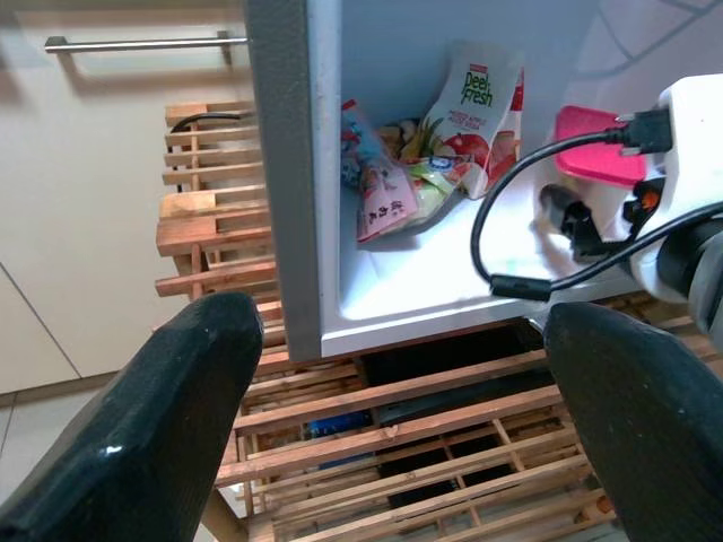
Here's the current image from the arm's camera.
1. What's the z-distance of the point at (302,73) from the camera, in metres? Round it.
It's 0.18 m away.
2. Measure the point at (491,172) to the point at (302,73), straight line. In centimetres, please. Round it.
About 24 cm, straight-line.
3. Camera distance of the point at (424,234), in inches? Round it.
Somewhere near 14 in.
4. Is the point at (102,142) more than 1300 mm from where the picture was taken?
No
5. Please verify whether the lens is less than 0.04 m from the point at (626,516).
No
